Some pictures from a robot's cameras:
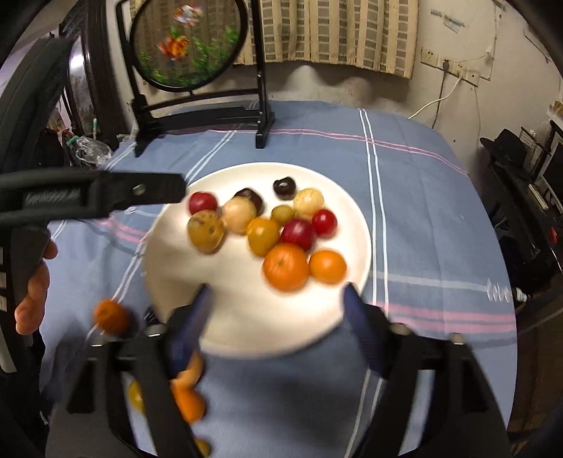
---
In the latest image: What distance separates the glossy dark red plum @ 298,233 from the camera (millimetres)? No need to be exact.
about 221 millimeters
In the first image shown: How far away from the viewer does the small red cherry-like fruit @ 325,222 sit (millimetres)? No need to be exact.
about 235 millimeters
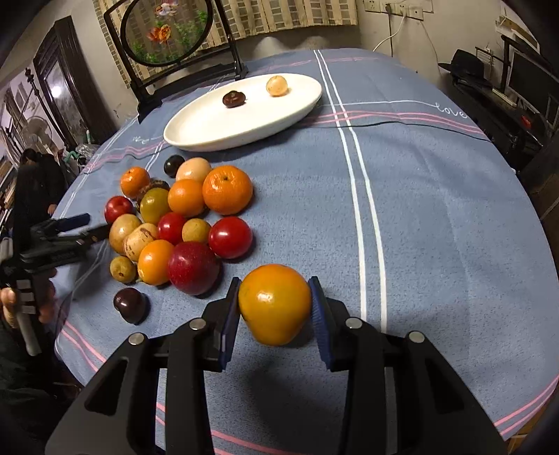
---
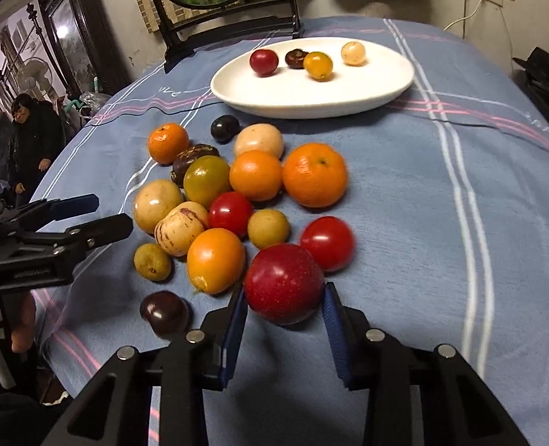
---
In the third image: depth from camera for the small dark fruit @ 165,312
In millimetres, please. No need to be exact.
about 128 millimeters
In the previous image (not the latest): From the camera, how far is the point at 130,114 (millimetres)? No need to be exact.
about 1212 millimeters
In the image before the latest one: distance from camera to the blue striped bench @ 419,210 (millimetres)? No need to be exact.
about 146 millimeters
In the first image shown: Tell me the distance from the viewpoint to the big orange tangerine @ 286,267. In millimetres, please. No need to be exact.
about 194 millimeters
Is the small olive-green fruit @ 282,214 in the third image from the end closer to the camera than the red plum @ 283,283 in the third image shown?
no
